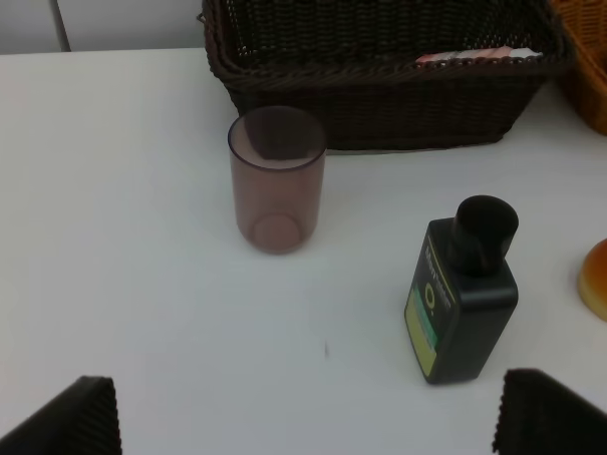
If you edit the photo so the mauve cup and the dark grey pump bottle seen at (462, 295) trade places, would the dark grey pump bottle seen at (462, 295) then be on the right or left of the mauve cup?
left
If this photo were mirrored left-to-right, would the mauve cup appear on the right or left of the dark grey pump bottle seen at (462, 295)?
right
